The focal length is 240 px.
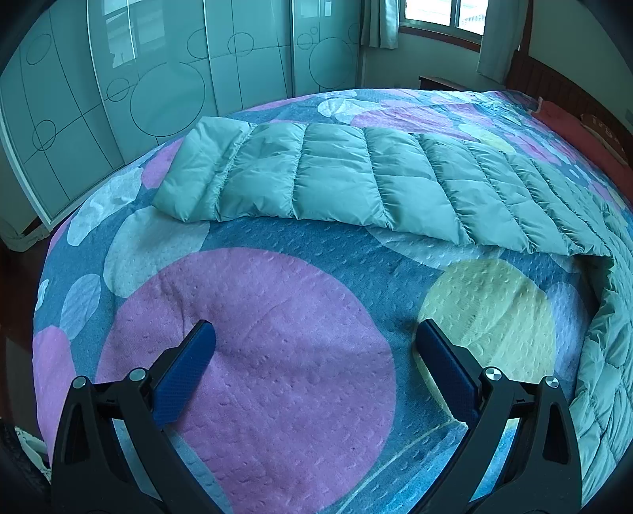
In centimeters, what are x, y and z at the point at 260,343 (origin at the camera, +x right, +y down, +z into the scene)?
(-2.5, 3.9, 10.1)

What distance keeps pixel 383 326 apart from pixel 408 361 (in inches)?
0.79

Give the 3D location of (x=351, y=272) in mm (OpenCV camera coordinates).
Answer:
(18, 9, 124)

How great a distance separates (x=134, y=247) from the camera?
137 mm

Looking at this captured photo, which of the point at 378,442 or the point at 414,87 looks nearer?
the point at 378,442

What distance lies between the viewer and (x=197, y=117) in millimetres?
1287

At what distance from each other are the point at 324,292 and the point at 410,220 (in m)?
0.061

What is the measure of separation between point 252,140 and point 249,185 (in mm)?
66

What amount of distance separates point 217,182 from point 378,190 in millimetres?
108

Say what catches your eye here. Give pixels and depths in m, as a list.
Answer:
- bedspread (257, 356): 0.098 m

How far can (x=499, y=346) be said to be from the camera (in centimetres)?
9.5

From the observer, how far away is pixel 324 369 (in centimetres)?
9.4

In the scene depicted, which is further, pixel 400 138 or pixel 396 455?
pixel 400 138

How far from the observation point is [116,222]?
0.493 feet

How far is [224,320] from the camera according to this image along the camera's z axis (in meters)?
0.108

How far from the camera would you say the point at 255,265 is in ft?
0.417

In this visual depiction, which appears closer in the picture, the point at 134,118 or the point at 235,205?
the point at 235,205

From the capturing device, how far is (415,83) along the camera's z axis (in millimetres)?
1514
